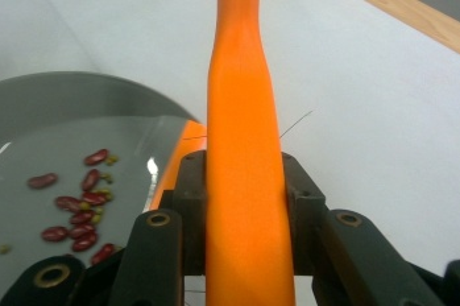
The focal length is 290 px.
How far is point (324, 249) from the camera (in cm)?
7.3
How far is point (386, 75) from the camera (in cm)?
25.8
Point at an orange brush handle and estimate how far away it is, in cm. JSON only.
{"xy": [248, 265], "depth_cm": 7.2}
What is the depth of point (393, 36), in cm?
28.9
